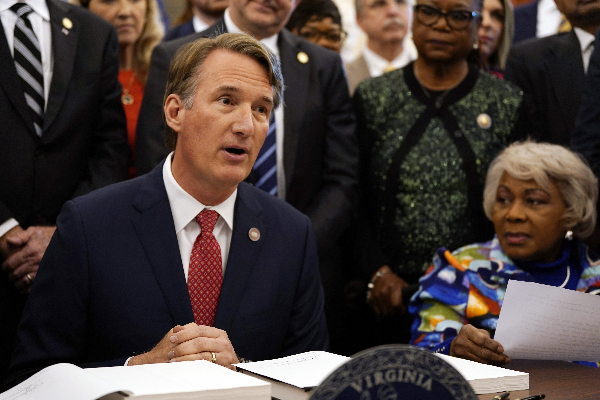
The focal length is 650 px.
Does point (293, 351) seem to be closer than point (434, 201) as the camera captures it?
Yes

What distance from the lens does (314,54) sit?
3482mm

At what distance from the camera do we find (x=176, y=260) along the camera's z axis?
2.12 metres

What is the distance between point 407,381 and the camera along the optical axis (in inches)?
47.5

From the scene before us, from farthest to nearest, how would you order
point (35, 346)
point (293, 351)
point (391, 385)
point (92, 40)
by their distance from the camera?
point (92, 40) → point (293, 351) → point (35, 346) → point (391, 385)

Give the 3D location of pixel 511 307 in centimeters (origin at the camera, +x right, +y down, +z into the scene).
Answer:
(64, 32, 195)

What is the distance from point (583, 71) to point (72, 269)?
3.01 metres

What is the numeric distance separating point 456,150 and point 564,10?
1302mm

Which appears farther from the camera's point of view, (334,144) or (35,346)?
(334,144)

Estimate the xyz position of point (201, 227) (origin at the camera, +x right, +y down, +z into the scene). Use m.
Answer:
(-0.34, 0.09, 2.23)

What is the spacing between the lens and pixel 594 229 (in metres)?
3.17

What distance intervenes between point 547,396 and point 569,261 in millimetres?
1276

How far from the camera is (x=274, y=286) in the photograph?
2.26 meters

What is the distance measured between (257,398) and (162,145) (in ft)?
6.14

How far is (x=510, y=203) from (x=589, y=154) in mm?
634

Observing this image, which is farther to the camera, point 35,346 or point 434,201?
point 434,201

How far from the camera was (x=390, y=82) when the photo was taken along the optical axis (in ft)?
11.7

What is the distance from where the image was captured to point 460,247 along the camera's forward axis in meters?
3.27

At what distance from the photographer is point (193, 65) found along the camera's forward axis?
7.55ft

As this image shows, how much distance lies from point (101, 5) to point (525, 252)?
9.17ft

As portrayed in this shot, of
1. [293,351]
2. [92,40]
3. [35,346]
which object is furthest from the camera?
[92,40]

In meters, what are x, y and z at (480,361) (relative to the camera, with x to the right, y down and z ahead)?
(0.57, 0.51, 2.05)

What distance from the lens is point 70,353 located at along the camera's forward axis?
201cm
